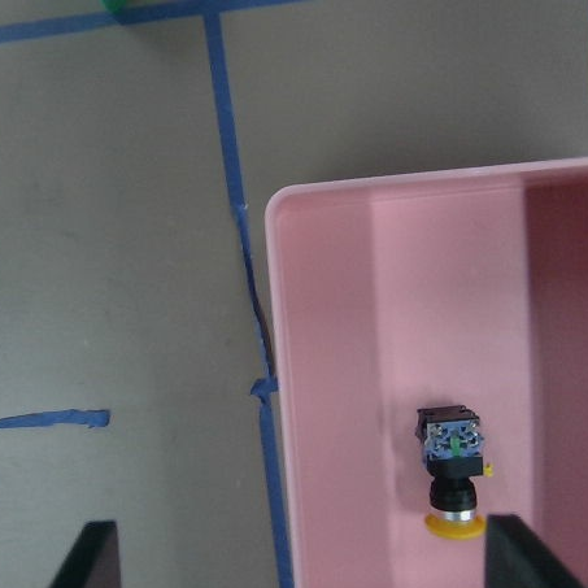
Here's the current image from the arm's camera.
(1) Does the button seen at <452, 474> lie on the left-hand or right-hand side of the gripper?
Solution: It's right for the button seen at <452, 474>.
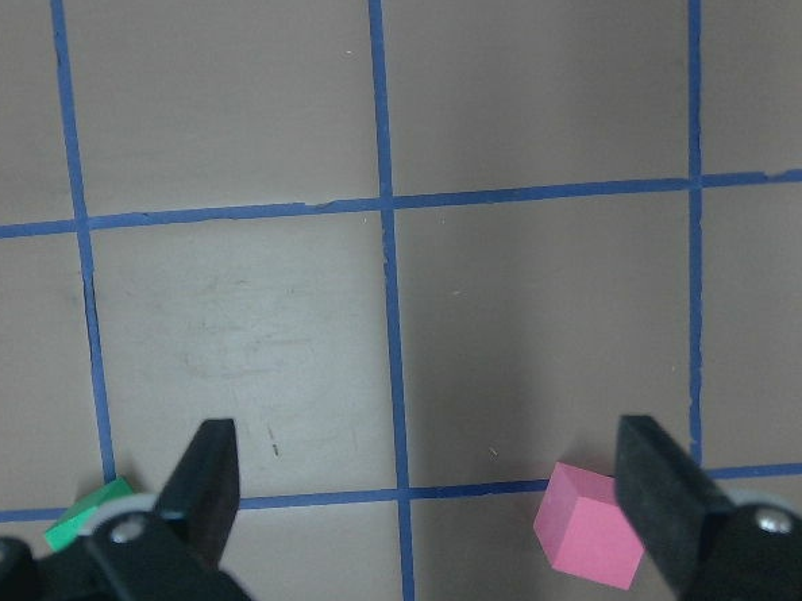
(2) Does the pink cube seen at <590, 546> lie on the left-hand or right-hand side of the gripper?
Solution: It's right for the pink cube seen at <590, 546>.
